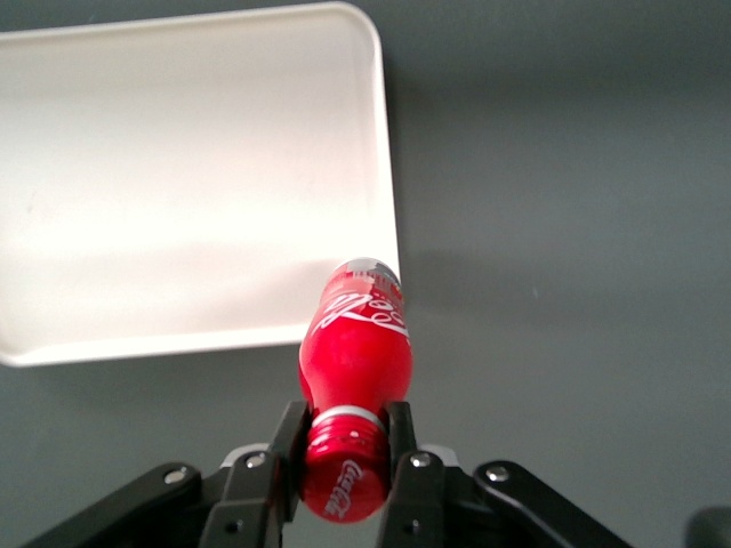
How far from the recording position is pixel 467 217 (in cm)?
38.4

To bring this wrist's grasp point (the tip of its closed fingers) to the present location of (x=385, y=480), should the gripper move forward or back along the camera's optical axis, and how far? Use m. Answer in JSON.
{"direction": "back", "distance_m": 0.024}

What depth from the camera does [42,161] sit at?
0.362 metres

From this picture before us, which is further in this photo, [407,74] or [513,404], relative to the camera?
[513,404]

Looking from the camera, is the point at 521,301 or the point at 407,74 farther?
the point at 521,301

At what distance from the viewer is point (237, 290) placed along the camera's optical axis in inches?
15.49

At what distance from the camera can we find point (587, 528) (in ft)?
0.270

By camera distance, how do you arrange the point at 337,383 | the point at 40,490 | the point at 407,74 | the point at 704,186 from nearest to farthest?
the point at 337,383 → the point at 407,74 → the point at 704,186 → the point at 40,490

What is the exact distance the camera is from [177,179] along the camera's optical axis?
36.8cm

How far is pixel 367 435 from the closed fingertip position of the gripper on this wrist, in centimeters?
2.2

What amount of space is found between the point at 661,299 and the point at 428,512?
418 mm

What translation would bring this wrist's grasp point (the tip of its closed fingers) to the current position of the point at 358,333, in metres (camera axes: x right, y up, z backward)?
(0.005, 0.029, -0.024)

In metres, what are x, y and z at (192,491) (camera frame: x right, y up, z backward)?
(-0.042, -0.051, -0.103)

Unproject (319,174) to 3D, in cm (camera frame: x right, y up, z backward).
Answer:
(-4.3, 8.5, -37.0)

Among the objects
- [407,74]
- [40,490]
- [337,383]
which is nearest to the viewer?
[337,383]

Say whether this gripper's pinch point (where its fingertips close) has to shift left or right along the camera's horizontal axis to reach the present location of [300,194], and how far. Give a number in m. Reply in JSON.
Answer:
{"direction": "left", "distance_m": 0.049}

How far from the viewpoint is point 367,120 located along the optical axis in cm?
36.0

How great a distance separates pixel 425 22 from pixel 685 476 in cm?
51.5

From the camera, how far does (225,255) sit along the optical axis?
0.385 metres

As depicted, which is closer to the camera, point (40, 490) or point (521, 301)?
point (521, 301)

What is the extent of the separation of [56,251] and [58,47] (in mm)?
166

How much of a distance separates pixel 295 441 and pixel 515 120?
32.7 cm

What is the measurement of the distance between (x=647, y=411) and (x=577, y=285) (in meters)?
0.158

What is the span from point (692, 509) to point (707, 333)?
20.4 centimetres

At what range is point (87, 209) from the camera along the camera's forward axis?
1.221 ft

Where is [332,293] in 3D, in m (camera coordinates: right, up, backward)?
(-0.019, -0.010, -0.219)

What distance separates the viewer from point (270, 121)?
0.358 meters
